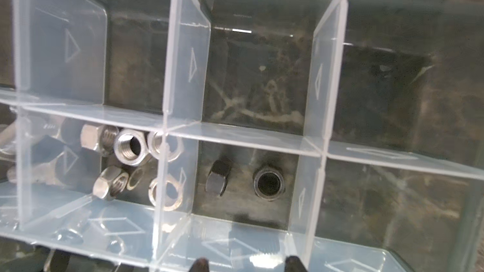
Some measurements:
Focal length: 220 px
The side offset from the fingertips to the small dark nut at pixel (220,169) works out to 0.02 m to the left.
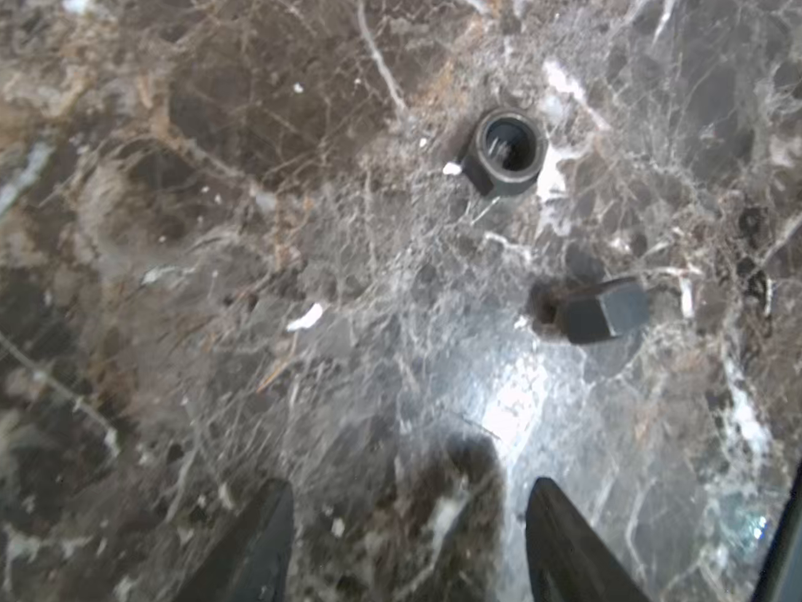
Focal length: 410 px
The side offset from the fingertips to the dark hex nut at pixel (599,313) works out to 0.05 m to the right.
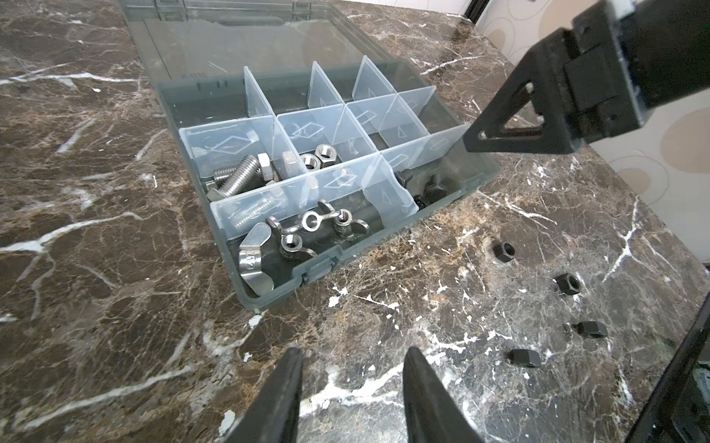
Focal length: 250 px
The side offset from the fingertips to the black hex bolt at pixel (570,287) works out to 0.25 m to the right.
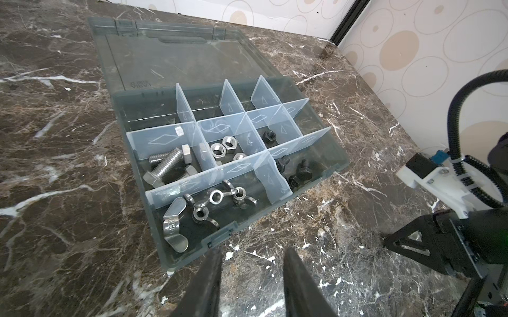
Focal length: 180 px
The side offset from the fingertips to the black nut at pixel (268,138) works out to 0.03 m to the right.
